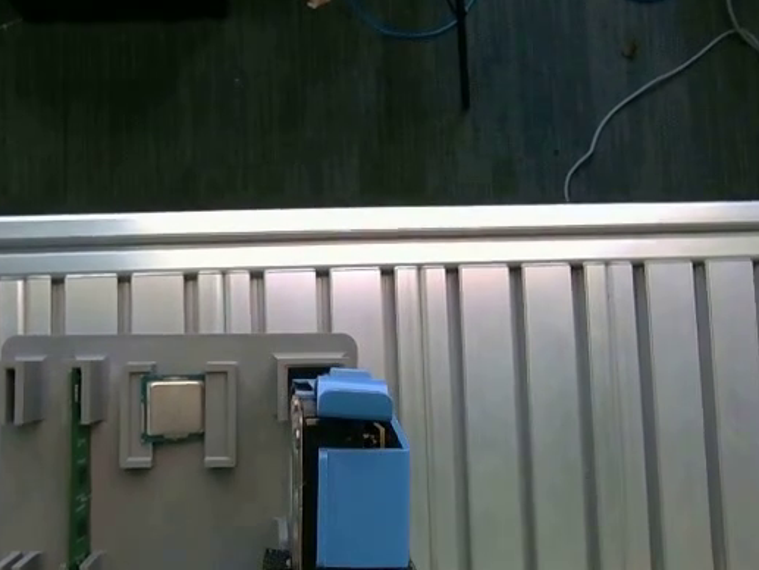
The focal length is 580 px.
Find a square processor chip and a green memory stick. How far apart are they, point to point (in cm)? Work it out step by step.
Square processor chip: pixel (176, 407), depth ≈ 32.3 cm
Green memory stick: pixel (75, 478), depth ≈ 30.7 cm
Difference across the image ≈ 6.2 cm
Depth difference = 32.3 - 30.7 = 1.6 cm
Distance = sqrt(difference across the image^2 + depth difference^2) = sqrt(6.2^2 + 1.6^2) = 6.4 cm
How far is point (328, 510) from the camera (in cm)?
12.2
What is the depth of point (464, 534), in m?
0.34
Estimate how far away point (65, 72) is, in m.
1.17
